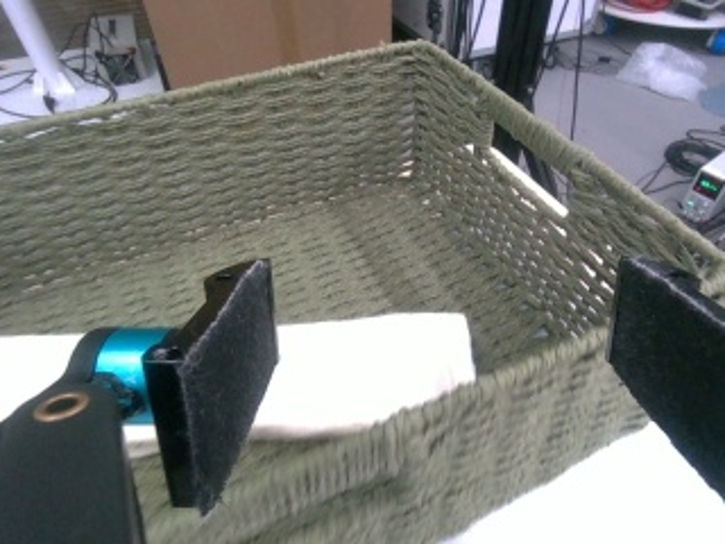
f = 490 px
how far away is point 633,89 from point 311,30
(Unit: centimetres) Tell me briefly.
Answer: My estimate is 135.3 cm.
Say the depth of point 293,57. (Unit: centimetres) Tell me briefly.
Answer: Approximately 154.4 cm.
Depth of point 311,30 minus depth of point 442,436 in centimetres? Tell me briefly.
Answer: It's 135.0 cm farther away.
